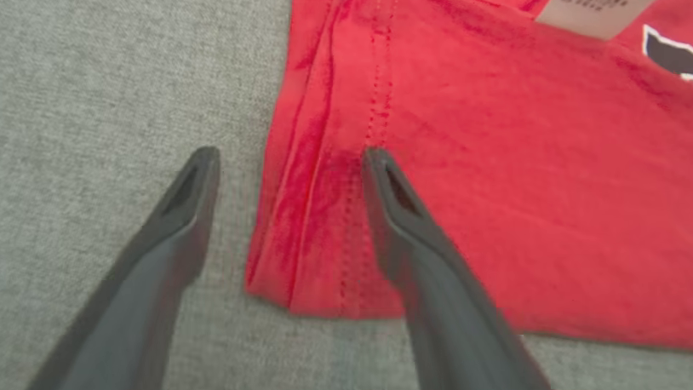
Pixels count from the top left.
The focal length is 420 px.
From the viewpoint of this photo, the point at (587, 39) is 5.7 in away.
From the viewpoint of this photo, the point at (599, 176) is 5.5 in away.
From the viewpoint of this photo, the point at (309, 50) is 4.8 in away.
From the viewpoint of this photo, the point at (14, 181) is 3.6 in away.
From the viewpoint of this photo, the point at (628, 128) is 5.8 in away.
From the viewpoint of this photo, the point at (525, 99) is 5.4 in away.
